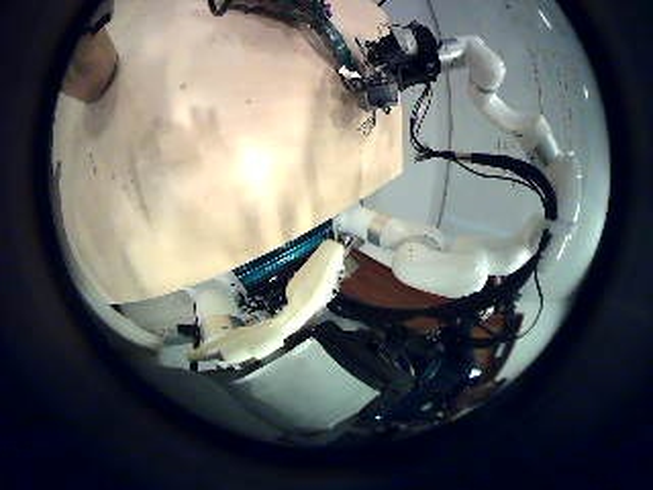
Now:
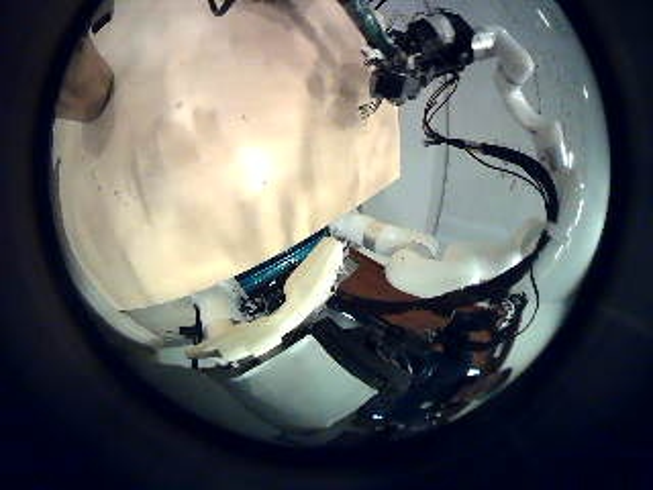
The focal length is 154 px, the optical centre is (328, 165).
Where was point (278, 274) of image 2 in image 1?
[279, 270]
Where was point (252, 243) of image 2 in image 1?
[251, 237]
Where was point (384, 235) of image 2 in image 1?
[389, 229]
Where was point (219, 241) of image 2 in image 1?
[218, 235]
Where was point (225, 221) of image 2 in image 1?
[225, 214]
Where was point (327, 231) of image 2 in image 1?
[330, 225]
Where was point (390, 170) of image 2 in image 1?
[392, 167]
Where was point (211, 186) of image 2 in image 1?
[211, 178]
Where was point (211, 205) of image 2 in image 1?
[210, 197]
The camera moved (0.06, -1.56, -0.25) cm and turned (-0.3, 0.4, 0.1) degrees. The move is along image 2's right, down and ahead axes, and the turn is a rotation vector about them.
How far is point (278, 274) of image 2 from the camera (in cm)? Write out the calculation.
Same point in image 1: (279, 270)
Lens distortion: too large to triangulate
Depth by eye ~ 38.7 cm
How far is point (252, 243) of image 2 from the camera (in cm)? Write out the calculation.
Same point in image 1: (251, 237)
Lens distortion: too large to triangulate
Depth by eye ~ 28.3 cm
